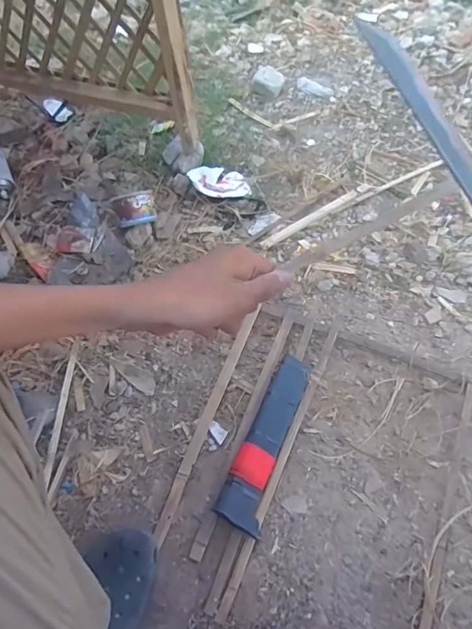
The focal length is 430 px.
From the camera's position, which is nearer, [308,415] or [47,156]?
[308,415]

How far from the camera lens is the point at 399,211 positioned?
104.6cm

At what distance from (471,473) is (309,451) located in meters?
0.26

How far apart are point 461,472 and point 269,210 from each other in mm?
697

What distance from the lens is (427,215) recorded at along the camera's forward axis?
3.364 ft

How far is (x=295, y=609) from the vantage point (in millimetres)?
612

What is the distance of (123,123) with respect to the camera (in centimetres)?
129.6

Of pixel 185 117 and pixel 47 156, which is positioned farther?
pixel 47 156

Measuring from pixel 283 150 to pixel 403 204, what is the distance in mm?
354

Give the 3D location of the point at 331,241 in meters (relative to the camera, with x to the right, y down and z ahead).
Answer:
(0.223, -0.170, 1.009)

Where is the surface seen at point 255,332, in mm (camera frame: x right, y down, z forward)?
(41, 38, 893)

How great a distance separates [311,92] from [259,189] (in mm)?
453

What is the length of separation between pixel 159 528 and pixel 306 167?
2.989 feet

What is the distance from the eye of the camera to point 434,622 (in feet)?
1.95

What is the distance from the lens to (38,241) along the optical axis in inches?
41.04

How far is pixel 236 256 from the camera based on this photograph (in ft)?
1.23

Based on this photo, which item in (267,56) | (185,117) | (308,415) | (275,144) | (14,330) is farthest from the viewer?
(267,56)

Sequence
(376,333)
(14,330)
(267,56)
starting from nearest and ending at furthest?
(14,330) < (376,333) < (267,56)

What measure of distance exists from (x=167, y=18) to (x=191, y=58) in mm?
698

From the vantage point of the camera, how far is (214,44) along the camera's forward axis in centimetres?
150.5

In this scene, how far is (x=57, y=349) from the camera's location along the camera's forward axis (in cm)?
84.9

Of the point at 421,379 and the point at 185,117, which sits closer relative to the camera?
the point at 421,379

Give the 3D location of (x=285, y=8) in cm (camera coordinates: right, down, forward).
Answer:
(18.3, -112.4, 158.9)
